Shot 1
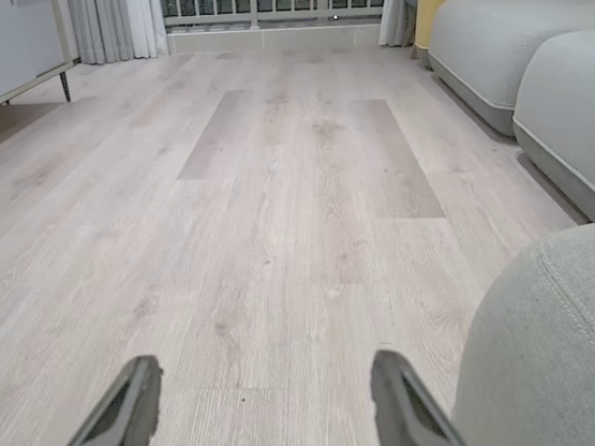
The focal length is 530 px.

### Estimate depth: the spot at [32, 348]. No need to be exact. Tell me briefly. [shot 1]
About 91 cm from the camera.

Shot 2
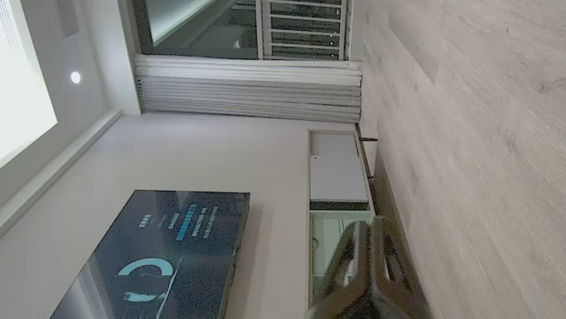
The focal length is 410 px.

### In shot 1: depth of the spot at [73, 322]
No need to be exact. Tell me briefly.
99 cm, roughly.

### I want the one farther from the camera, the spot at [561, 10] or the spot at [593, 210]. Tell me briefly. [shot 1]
The spot at [561, 10].

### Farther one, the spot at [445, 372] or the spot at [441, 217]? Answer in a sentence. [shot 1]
The spot at [441, 217] is the more distant one.

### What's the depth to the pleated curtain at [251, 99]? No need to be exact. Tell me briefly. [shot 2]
Roughly 432 cm from the viewpoint.

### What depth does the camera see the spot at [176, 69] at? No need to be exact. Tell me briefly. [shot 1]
Somewhere near 353 cm.

